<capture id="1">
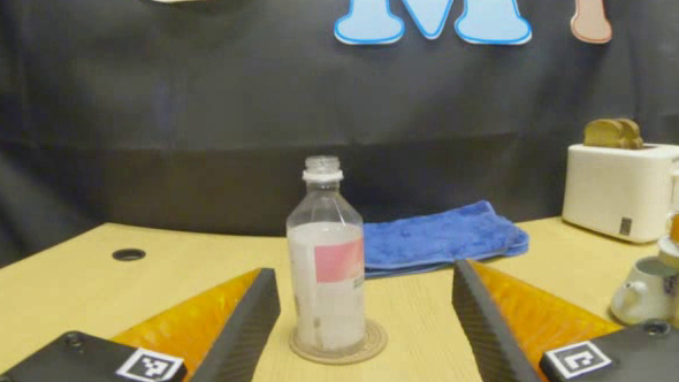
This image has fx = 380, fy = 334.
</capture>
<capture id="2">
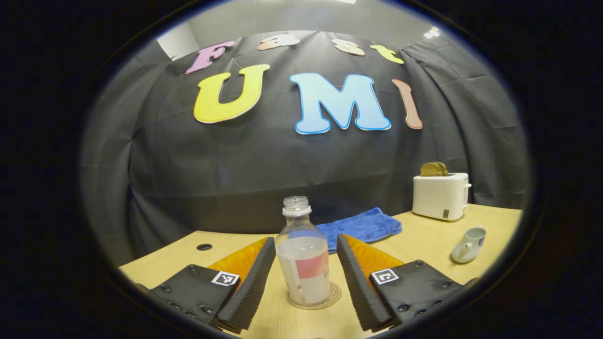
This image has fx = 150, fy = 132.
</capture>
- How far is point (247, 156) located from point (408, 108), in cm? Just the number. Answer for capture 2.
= 75.1
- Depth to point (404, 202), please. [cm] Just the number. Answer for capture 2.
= 51.4
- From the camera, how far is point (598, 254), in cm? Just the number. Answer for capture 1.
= 45.5
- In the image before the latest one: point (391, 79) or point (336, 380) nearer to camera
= point (336, 380)
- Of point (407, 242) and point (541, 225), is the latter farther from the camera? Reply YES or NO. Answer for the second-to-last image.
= YES.
